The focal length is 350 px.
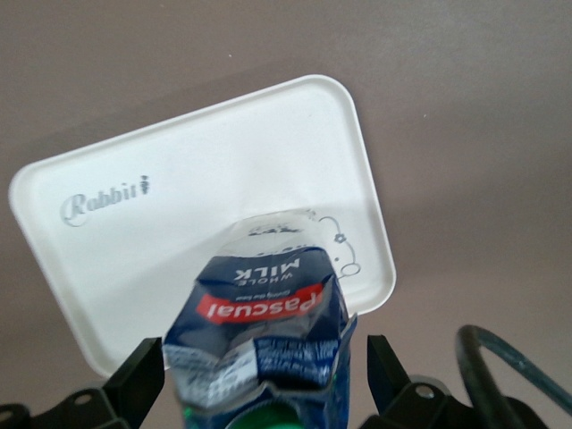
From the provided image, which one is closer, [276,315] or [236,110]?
[276,315]

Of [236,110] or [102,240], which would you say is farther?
[102,240]

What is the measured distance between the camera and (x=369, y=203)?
0.311 metres

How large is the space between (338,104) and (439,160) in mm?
105

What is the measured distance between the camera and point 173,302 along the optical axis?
0.328m

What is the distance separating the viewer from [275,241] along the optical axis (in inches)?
8.62

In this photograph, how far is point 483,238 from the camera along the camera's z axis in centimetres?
32.7

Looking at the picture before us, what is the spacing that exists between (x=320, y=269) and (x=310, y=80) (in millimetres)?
178

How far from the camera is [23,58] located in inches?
11.00

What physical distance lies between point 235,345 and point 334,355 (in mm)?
36

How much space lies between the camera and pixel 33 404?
355 millimetres

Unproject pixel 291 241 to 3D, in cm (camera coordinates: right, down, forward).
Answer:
(0.2, 1.6, 21.6)

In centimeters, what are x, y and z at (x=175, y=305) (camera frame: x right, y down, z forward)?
(-10.7, 8.5, 32.9)

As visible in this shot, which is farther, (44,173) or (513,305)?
(513,305)

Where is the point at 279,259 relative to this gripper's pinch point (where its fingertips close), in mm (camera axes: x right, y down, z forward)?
(6, -36, 28)

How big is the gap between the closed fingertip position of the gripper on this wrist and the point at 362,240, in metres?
0.177

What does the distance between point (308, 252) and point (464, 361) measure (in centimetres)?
10.0

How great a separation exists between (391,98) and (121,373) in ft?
0.905

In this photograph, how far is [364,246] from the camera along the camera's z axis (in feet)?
1.048

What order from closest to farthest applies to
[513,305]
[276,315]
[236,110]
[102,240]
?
[276,315] < [236,110] < [102,240] < [513,305]

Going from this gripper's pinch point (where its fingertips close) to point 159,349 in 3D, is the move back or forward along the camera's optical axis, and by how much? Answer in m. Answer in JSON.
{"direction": "back", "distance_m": 0.020}

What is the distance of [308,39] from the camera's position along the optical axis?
0.282m

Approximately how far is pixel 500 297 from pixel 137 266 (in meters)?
0.355

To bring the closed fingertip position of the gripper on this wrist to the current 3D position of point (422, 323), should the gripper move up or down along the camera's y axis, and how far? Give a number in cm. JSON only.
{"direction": "down", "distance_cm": 4.9}

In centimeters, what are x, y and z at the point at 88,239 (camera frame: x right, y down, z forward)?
(-18.2, 2.1, 31.1)

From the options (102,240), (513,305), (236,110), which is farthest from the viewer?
(513,305)

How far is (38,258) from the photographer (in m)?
0.310
